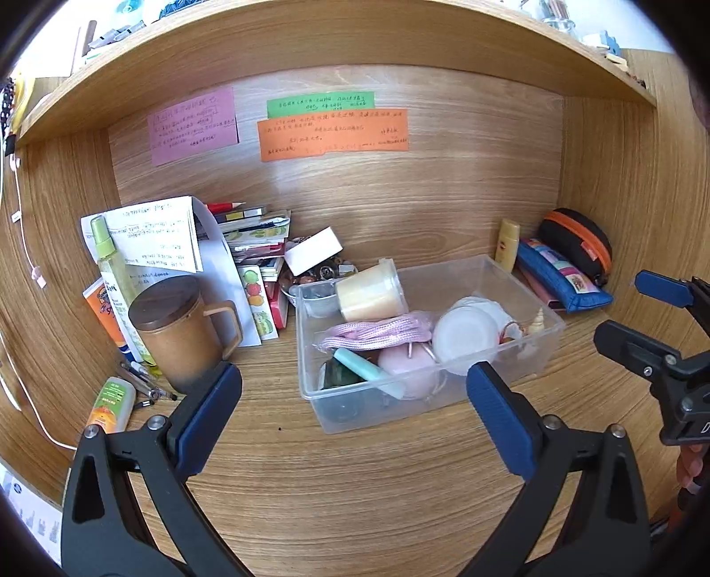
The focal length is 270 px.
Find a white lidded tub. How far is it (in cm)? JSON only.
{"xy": [464, 333], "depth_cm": 23.1}
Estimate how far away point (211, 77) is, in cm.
22.0
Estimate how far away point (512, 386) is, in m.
0.252
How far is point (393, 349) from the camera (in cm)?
25.7
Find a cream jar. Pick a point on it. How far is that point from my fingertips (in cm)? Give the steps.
Where the fingertips would meet: pixel (354, 358), depth ≈ 13.1 cm
Cream jar: pixel (370, 291), depth ≈ 27.3 cm
Forward = object depth - fingertip depth = 27.3 - 13.1 = 14.2 cm
Right of the fingertips ≈ 1.6 cm
Down from the fingertips ≈ -3.1 cm
Straight-line distance = √(forward² + right² + down²) = √(14.2² + 1.6² + (-3.1)²) = 14.6 cm
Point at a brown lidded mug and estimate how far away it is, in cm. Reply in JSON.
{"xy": [177, 328], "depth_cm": 22.2}
